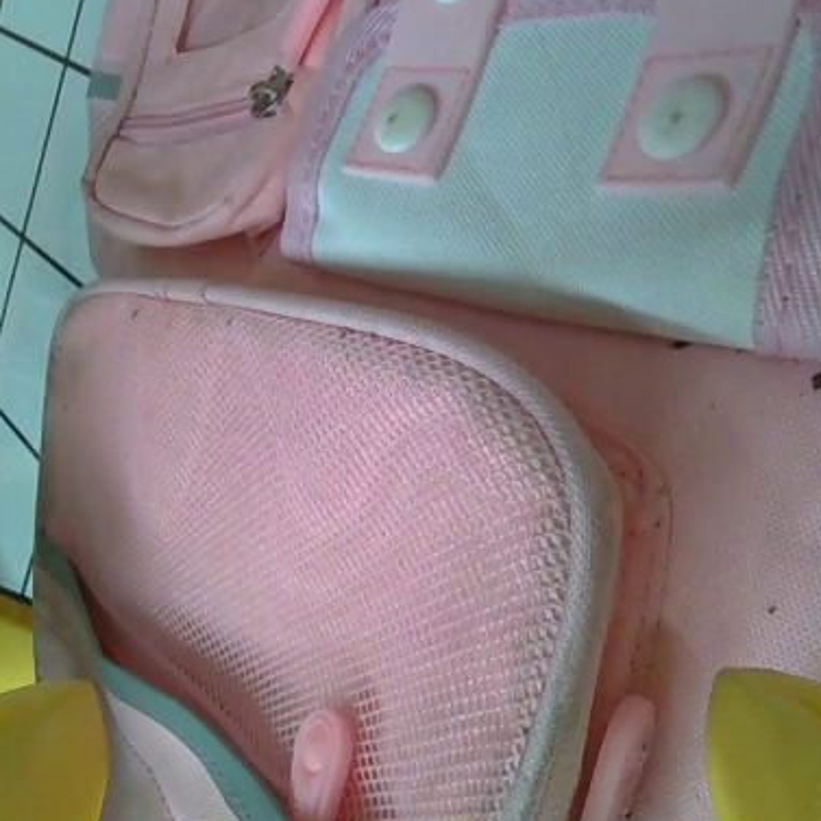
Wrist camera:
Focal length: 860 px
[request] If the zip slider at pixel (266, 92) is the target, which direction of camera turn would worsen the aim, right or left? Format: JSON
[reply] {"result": "right"}
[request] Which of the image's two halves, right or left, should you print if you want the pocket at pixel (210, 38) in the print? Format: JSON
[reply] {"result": "left"}
